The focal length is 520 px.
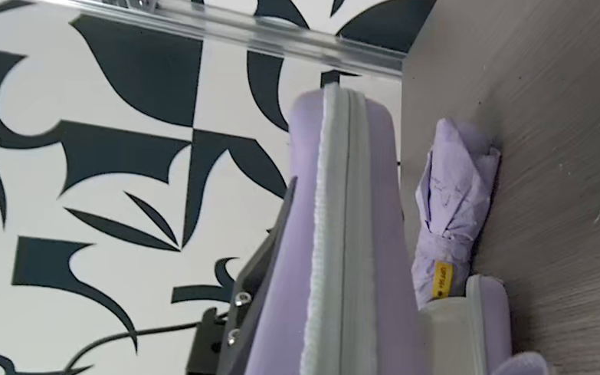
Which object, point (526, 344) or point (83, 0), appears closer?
point (526, 344)

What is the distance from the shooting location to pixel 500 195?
41.5cm

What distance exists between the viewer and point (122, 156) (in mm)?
775

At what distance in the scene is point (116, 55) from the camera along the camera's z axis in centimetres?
81.2

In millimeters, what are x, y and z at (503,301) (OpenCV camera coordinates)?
(142, 75, 336)

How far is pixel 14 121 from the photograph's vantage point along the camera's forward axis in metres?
0.77

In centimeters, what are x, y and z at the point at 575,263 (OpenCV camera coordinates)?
(17.3, 4.4, 29.3)

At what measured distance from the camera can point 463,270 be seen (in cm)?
43.8

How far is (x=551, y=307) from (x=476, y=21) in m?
0.32

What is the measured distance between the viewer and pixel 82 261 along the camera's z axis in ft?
2.40

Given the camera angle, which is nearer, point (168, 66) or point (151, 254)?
point (151, 254)

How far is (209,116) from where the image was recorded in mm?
806

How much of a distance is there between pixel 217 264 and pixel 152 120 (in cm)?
20.5

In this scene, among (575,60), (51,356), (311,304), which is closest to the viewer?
(311,304)

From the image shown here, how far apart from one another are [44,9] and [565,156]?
0.72 metres

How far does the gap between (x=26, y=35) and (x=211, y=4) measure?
0.23 m

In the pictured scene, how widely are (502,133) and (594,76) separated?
0.421 ft

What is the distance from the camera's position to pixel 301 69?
2.758 feet

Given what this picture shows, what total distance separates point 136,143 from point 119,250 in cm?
13.8

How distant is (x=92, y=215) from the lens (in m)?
0.75

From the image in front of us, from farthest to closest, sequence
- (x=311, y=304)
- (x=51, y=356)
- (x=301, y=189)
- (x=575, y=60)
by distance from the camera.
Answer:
1. (x=51, y=356)
2. (x=575, y=60)
3. (x=301, y=189)
4. (x=311, y=304)

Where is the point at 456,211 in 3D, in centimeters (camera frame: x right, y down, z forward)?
(13.2, 1.9, 42.2)

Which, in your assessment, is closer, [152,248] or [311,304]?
[311,304]
